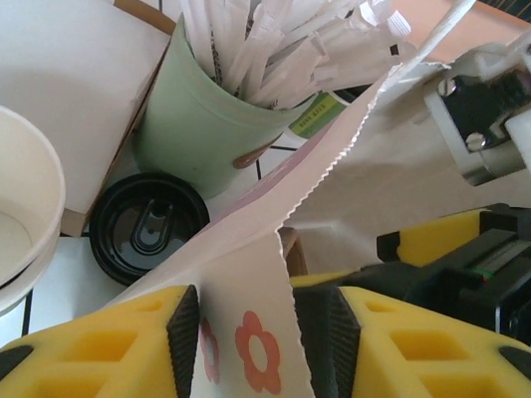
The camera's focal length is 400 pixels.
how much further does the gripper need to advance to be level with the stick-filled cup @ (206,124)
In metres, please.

0.181 metres.

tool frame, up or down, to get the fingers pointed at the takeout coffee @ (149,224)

Down.

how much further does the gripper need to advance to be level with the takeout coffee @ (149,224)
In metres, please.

0.192 metres.

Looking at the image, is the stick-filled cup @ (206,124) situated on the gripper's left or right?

Left.

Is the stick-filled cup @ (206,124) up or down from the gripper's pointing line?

Down.

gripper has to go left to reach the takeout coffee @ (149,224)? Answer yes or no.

Yes.

